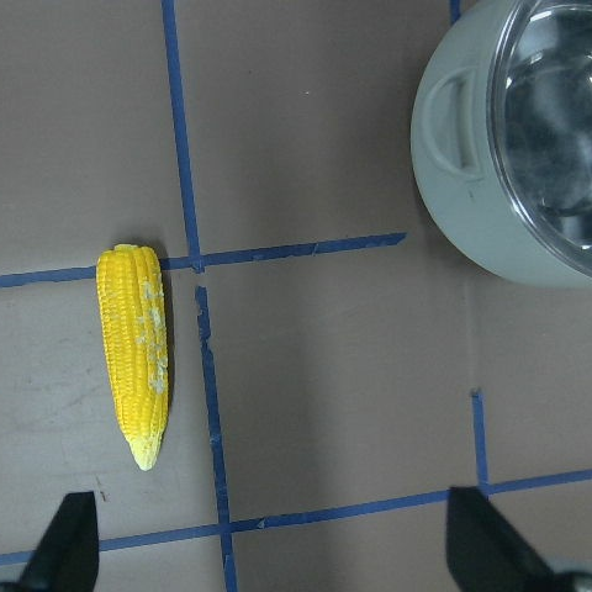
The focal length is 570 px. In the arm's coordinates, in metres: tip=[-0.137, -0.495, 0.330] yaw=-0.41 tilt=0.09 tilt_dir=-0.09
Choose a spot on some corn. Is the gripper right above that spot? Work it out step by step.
Corn: at (136, 358)
Going straight down, the gripper lands at: (205, 333)
Gap right in the picture ≈ -0.058 m
Gap up in the picture ≈ -0.013 m
Picture right, in the arm's axes = (cos(yaw), sin(yaw)) = (cos(-0.41), sin(-0.41)) = (0.917, -0.399)
Picture up, in the arm's axes = (-sin(yaw), cos(yaw)) = (0.399, 0.917)
Move = gap right × picture right + gap up × picture up = -0.058 × (0.917, -0.399) + (-0.013) × (0.399, 0.917) = (-0.058, 0.011) m
Goal = tip + move = (-0.137, -0.495) + (-0.058, 0.011) = (-0.195, -0.484) m
Length of the move = √((-0.058)² + 0.011²) = 0.059 m
Lined up (within 0.02 m)? 0.059 ≥ 0.02, so no
